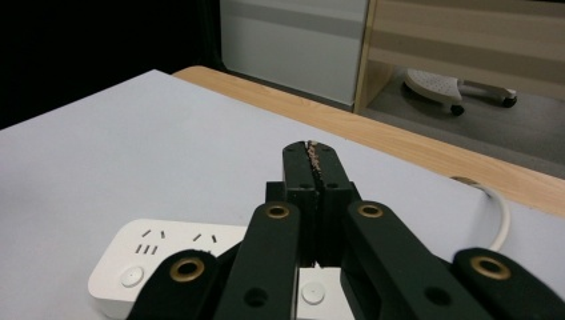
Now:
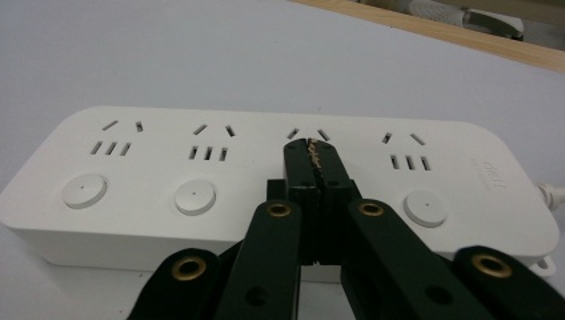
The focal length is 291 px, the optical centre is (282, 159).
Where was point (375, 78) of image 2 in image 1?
hidden
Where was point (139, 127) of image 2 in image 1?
[162, 235]
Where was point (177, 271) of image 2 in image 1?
on the gripper
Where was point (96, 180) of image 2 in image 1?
[138, 271]
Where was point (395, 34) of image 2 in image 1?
[349, 143]
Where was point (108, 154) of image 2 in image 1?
[145, 253]
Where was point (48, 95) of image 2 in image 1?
[104, 196]
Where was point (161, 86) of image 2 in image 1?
[178, 189]
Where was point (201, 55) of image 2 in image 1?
[207, 162]
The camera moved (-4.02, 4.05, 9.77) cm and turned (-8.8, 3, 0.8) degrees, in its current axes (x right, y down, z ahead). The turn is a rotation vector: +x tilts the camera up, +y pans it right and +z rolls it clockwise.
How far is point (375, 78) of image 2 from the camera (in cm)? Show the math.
In image 1: hidden, so can't triangulate
Depth by eye ≈ 22.3 cm
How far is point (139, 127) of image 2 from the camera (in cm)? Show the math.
In image 1: (162, 235)
Lens distortion: small
Corrected for the turn = (162, 235) rotated by (8.8, -3, -0.8) degrees = (148, 192)
Parallax in y = 192 - 127 = 65 px
Pixels from centre = 192 - 159 = 33 px
Depth = (focal length × move down - pixels from centre × move ahead) / parallax = (291 × 4.05 - 33 × 9.77) / 65 = (1178.55 - 322.41) / 65 = 856.14 / 65 = 13.2 cm
